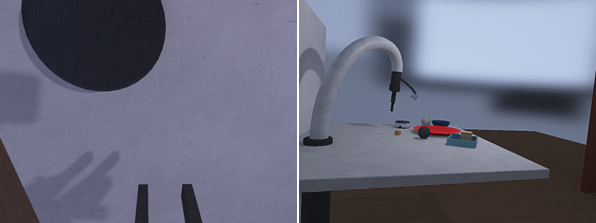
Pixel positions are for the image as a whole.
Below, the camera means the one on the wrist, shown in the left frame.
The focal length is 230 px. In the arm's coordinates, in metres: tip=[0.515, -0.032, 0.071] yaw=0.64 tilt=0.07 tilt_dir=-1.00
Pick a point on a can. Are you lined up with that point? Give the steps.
Can: at (96, 39)
Going straight down, the gripper lands at: (158, 99)
Gap right in the image ≈ -0.040 m
Gap up in the image ≈ 0.066 m
Image right, in the arm's axes = (cos(yaw), sin(yaw)) = (cos(0.64), sin(0.64)) = (0.802, 0.597)
Image up, in the arm's axes = (-sin(yaw), cos(yaw)) = (-0.597, 0.802)
Move = gap right · image right + gap up · image up = -0.040 · (0.802, 0.597) + 0.066 · (-0.597, 0.802) = (-0.071, 0.029) m
New position = tip + move = (0.515, -0.032) + (-0.071, 0.029) = (0.444, -0.003) m
Distance to move = √((-0.071)² + 0.029²) = 0.077 m
Lined up (within 0.02 m)? 0.077 ≥ 0.02, so no
